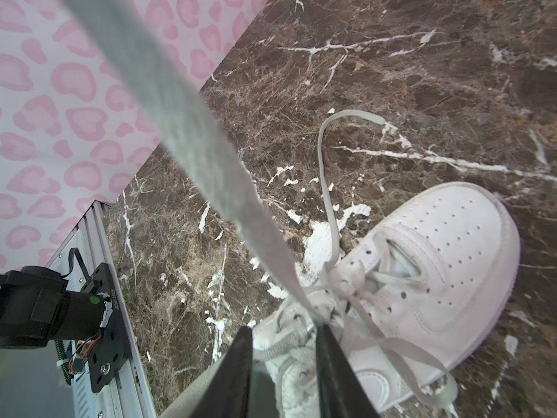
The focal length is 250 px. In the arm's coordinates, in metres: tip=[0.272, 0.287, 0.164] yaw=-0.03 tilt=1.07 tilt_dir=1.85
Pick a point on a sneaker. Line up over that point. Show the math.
Sneaker: pixel (410, 299)
Going straight down, the gripper lands at: (370, 344)
Gap right in the image ≈ 0.043 m
Gap up in the image ≈ 0.021 m
Image right, in the arm's axes = (cos(yaw), sin(yaw)) = (cos(-0.03), sin(-0.03)) = (1.000, -0.030)
Image up, in the arm's axes = (-sin(yaw), cos(yaw)) = (0.030, 1.000)
Move = gap right * image right + gap up * image up = 0.043 * (1.000, -0.030) + 0.021 * (0.030, 1.000) = (0.044, 0.020) m
Goal = tip + move = (0.272, 0.287) + (0.044, 0.020) = (0.316, 0.307) m
Length of the move = sqrt(0.044^2 + 0.020^2) = 0.048 m
Lined up to begin with (within 0.02 m)? 0.048 >= 0.02, so no
